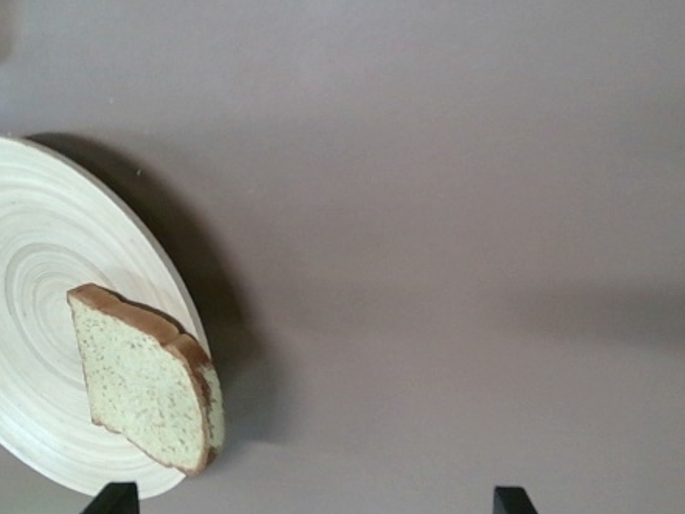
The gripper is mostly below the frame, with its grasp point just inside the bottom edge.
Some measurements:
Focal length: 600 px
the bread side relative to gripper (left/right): Left
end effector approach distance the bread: 9.6 inches
